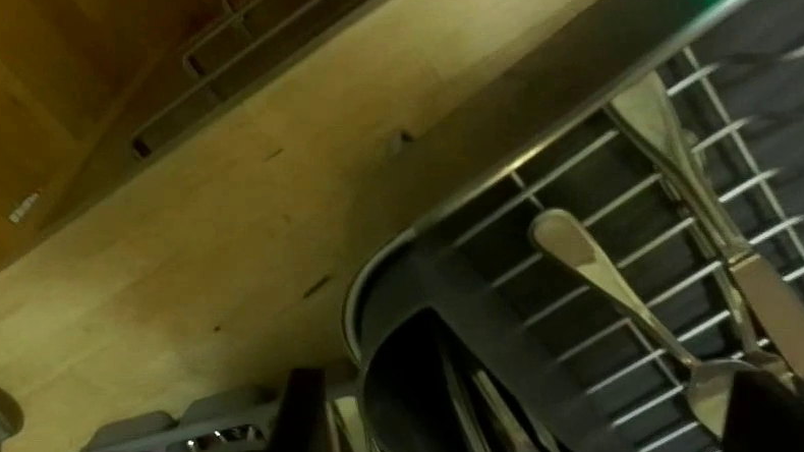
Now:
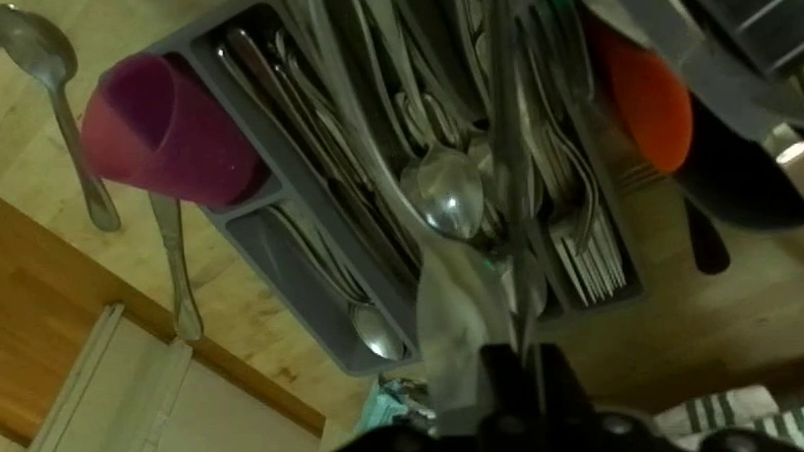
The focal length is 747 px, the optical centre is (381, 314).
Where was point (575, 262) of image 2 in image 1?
out of view
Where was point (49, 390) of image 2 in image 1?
out of view
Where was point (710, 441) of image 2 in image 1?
on the gripper
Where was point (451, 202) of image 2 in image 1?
out of view
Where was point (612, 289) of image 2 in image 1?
out of view
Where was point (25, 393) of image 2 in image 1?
out of view
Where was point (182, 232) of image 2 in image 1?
out of view
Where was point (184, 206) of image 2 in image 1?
out of view
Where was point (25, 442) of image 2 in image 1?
out of view
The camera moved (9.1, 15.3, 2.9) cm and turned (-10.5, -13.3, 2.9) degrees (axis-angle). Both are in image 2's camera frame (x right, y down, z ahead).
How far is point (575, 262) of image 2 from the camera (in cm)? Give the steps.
Same point in image 1: out of view, so can't triangulate
Depth ≈ 52.8 cm
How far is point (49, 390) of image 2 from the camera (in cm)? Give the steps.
Same point in image 1: out of view, so can't triangulate
Depth ≈ 242.9 cm
